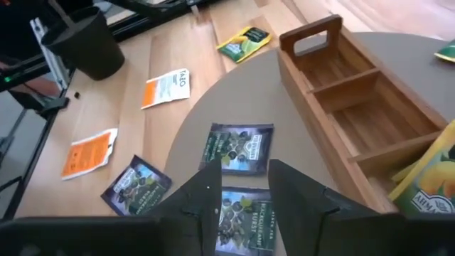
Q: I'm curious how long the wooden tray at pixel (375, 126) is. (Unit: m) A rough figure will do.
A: 0.17
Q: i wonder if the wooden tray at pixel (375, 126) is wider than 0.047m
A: yep
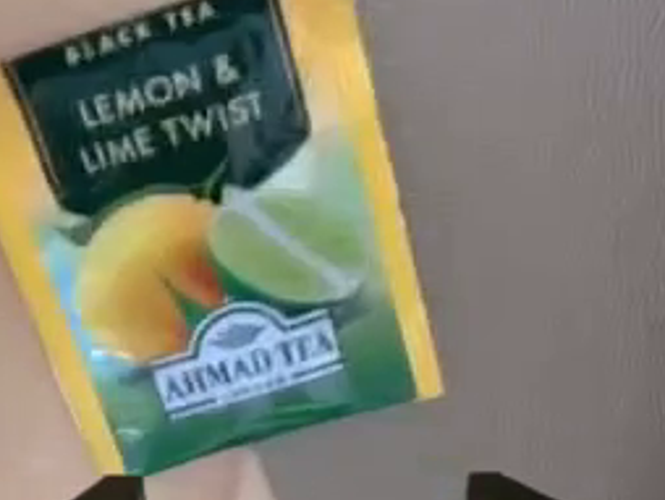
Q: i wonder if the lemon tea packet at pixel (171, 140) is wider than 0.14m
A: nope
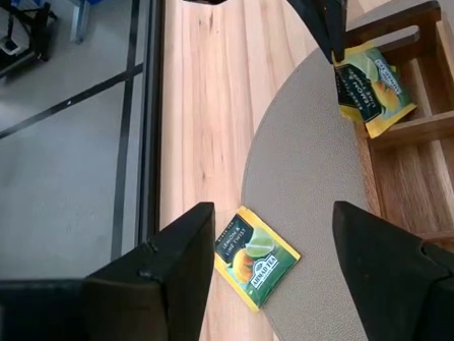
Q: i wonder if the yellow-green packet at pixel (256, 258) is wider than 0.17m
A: nope
